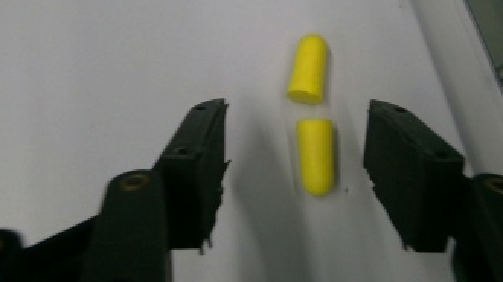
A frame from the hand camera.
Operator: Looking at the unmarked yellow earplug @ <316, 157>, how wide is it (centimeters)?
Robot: About 1.1 centimeters
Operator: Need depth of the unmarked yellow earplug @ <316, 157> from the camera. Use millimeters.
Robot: About 107 millimeters
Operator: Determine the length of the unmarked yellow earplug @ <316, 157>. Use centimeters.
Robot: About 2.5 centimeters
